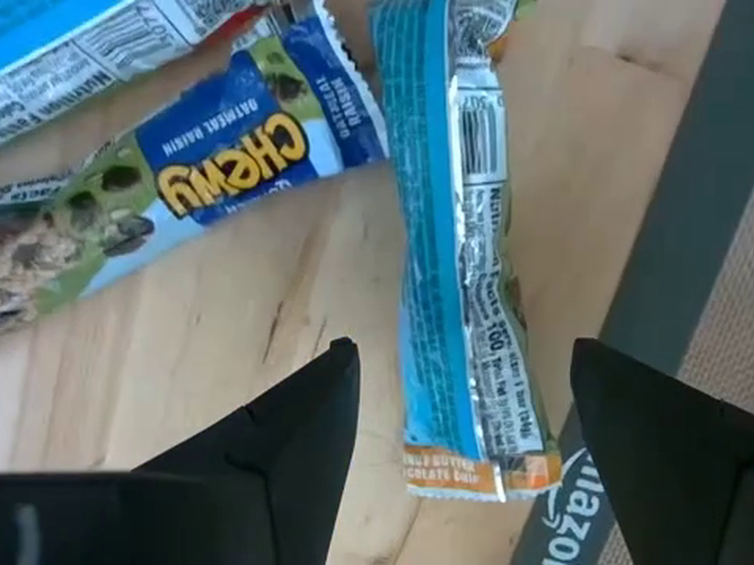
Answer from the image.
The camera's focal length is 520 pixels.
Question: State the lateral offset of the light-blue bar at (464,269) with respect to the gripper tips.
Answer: left 0.003 m

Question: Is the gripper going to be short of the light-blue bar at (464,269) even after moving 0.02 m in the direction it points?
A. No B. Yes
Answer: A. No

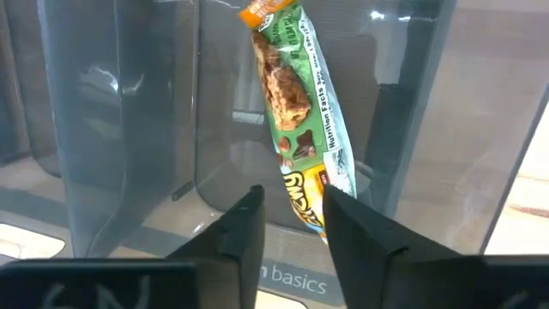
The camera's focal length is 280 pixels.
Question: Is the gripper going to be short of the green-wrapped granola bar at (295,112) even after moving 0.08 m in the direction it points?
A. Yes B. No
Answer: B. No

